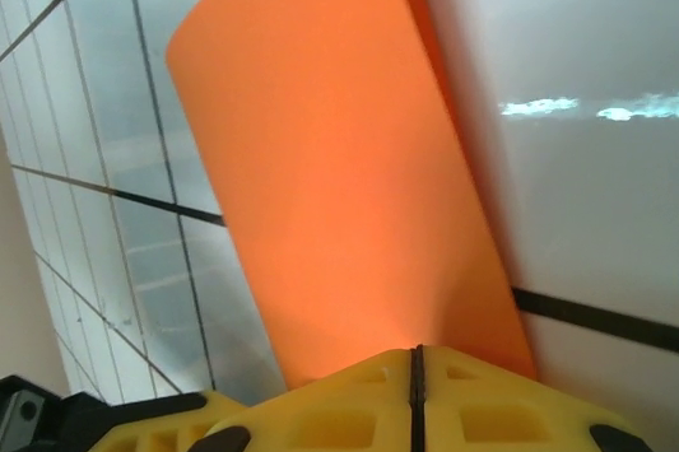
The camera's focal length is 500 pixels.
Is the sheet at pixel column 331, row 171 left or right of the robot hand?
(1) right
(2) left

2

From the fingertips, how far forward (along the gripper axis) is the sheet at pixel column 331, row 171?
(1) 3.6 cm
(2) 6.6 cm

1

